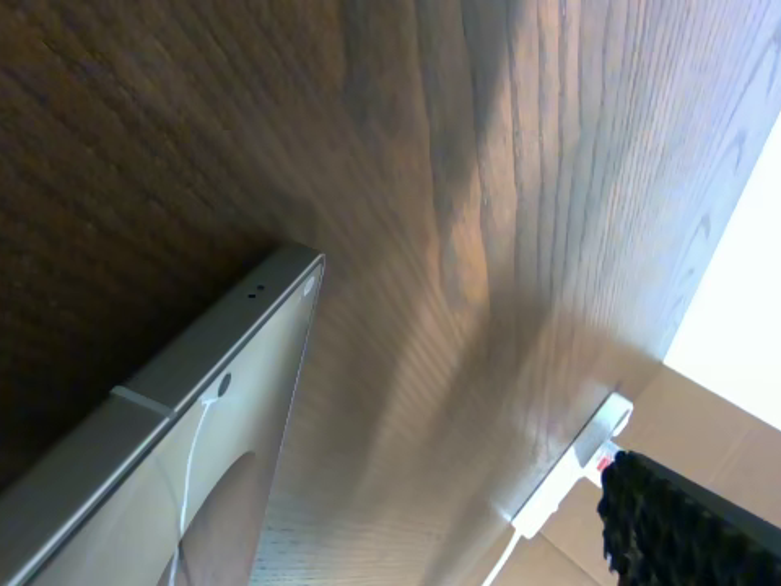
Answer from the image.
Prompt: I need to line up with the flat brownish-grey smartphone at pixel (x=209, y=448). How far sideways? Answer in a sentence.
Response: Lining my fingers up with the flat brownish-grey smartphone at pixel (x=209, y=448) takes a sideways move of 2.2 centimeters left.

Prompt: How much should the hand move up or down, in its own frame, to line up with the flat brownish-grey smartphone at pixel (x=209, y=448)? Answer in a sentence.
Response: In the tool frame, the up-or-down offset from the tool line to the flat brownish-grey smartphone at pixel (x=209, y=448) is 1.3 centimeters up.

